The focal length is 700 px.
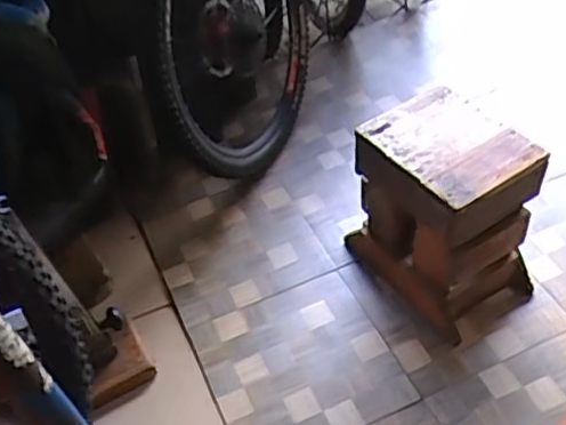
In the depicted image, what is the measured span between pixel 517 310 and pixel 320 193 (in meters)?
0.628

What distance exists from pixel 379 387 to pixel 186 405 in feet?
1.444

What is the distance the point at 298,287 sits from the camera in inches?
67.97

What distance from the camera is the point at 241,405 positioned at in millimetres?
1513

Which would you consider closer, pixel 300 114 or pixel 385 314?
pixel 385 314

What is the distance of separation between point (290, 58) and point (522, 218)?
3.115 ft

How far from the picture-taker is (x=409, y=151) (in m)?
1.433

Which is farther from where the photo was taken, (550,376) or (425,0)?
(425,0)

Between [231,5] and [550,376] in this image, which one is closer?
[550,376]

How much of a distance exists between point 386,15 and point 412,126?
48.27 inches

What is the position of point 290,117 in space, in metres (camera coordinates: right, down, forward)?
(0.022, -0.290, 2.135)

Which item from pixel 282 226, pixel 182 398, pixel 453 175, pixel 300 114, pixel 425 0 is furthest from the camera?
pixel 425 0

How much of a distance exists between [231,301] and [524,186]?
0.736m

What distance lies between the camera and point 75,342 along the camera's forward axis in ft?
3.801

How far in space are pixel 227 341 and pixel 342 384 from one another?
0.293 meters

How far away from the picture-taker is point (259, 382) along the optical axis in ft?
5.093

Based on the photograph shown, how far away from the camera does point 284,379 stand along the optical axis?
154.9cm

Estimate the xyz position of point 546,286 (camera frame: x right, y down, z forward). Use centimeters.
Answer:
(61.8, 17.3, 165.1)

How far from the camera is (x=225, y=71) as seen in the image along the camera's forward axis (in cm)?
193.6

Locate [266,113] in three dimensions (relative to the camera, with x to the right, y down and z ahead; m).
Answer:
(-0.053, -0.313, 2.222)

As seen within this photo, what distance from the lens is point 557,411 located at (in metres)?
1.436

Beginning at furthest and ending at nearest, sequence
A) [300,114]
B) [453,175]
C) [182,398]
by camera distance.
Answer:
1. [300,114]
2. [182,398]
3. [453,175]

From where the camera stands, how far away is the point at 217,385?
1.559 meters
